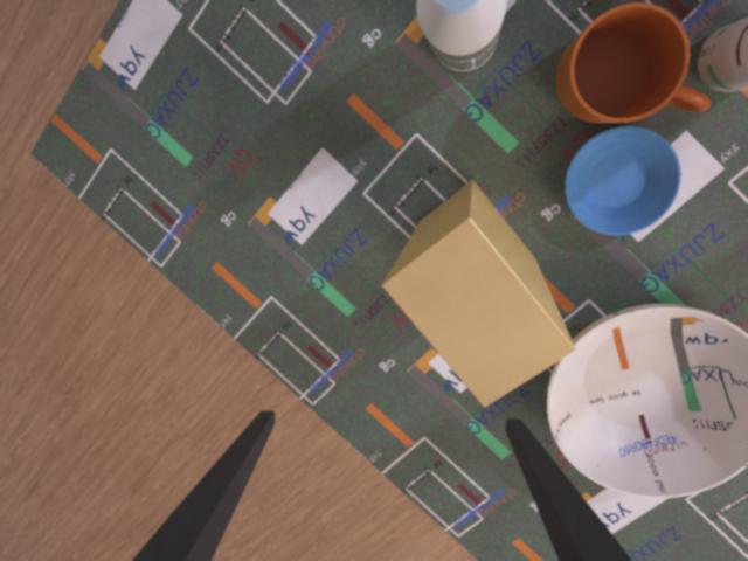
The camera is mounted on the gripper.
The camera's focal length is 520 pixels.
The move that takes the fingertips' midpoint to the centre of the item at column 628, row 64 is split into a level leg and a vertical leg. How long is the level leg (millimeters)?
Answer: Approx. 185 millimetres
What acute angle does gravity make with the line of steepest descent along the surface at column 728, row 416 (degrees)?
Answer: Approx. 43 deg
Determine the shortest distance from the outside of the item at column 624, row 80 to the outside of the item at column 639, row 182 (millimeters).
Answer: Approx. 5 millimetres
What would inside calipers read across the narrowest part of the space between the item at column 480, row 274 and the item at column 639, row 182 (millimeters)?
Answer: Approx. 52 millimetres
